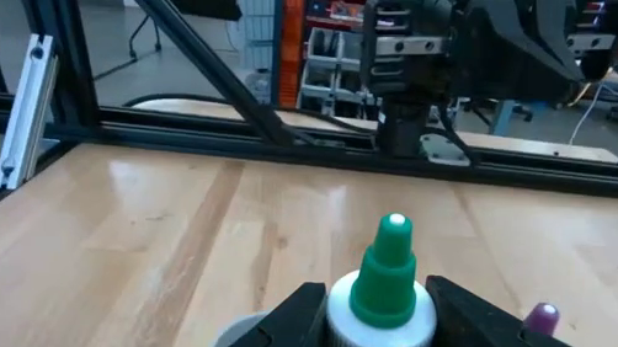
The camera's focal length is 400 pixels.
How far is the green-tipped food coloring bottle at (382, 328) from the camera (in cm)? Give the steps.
True span ~ 2.3 cm
Edges: (329, 325), (433, 332)
Apparent span = sqrt((433 - 329)**2 + (332 - 325)**2) = 104 px
Depth = focal length * true span / apparent span = 400 * 2.3 / 104 = 8.8 cm
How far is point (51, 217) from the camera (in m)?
0.32
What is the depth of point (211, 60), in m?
0.40
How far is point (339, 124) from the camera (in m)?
0.57
